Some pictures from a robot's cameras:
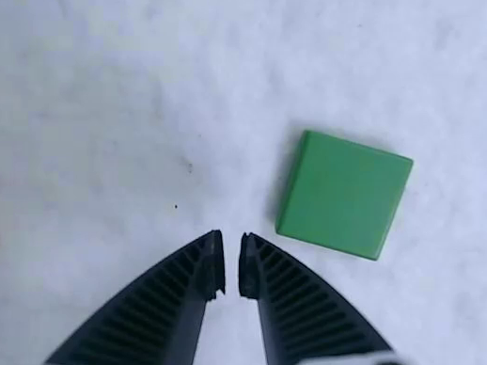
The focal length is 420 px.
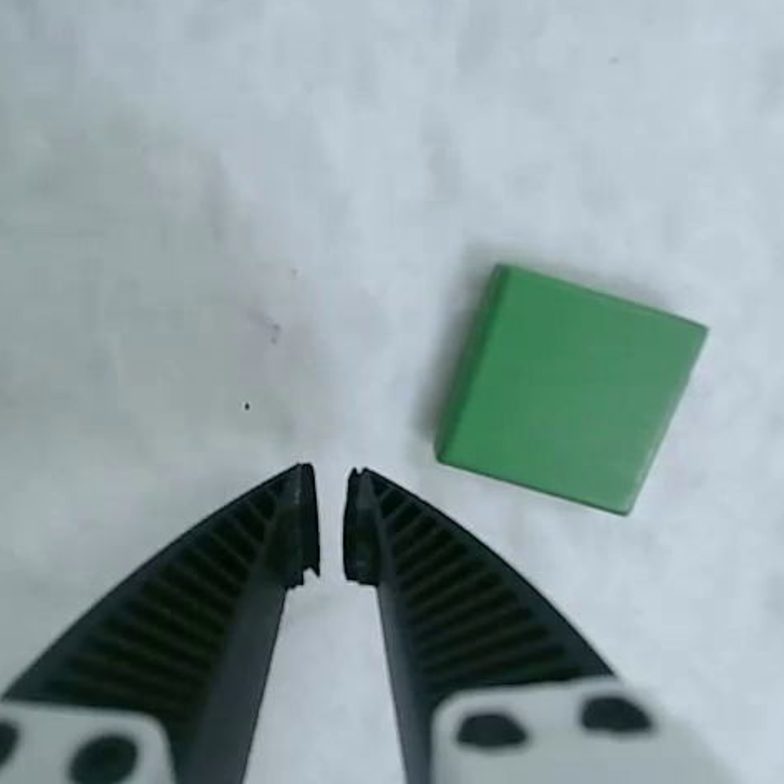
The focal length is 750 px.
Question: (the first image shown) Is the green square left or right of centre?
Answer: right

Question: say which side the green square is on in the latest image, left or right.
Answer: right

